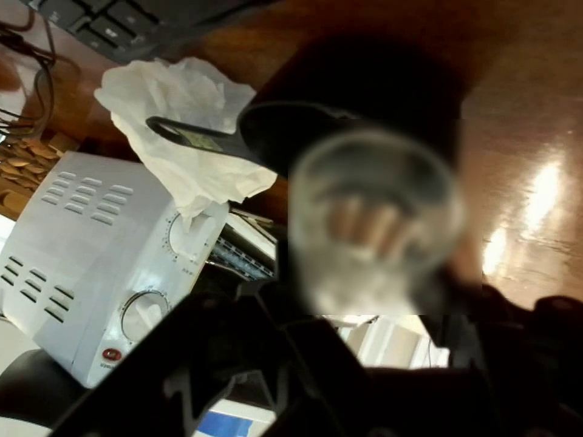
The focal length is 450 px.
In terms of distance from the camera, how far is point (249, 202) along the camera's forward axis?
0.406 metres

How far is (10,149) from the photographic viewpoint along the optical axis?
0.565m

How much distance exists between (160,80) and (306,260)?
11.9cm

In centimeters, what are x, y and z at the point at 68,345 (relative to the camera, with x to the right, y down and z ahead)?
(-16.7, 9.5, 32.5)

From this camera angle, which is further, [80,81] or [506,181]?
[80,81]

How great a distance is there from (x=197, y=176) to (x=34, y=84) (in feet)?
0.655

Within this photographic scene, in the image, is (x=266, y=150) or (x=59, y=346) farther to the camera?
(x=59, y=346)

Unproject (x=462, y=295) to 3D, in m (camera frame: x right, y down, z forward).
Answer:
(0.048, 0.022, 0.128)

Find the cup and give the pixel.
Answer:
[376, 243]

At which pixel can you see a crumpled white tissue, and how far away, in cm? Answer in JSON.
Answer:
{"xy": [175, 97], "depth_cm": 21.0}

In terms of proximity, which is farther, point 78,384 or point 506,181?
point 78,384

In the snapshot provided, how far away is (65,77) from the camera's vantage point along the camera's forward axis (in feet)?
1.073

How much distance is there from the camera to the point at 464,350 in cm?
11.2

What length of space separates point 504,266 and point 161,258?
0.799 ft

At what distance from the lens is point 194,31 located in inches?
6.80

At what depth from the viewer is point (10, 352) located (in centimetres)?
202.2

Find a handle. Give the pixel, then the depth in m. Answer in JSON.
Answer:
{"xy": [202, 140], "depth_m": 0.216}

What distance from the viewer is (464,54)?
0.148m

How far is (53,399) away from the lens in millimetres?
292
